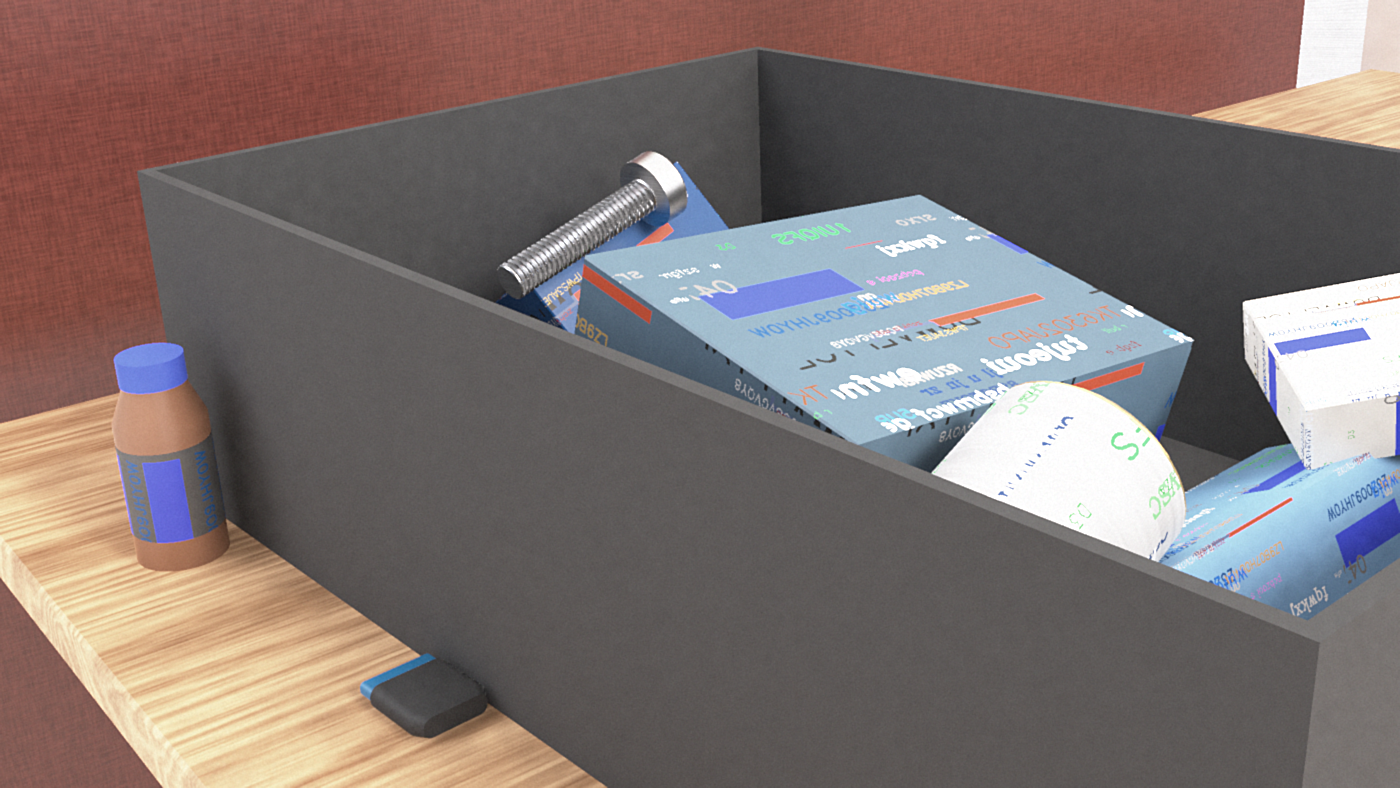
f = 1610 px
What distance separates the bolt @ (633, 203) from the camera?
83.5 cm
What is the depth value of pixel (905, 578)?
42.6 cm
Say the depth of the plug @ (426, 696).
62.0 cm
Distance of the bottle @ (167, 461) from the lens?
72.7 cm
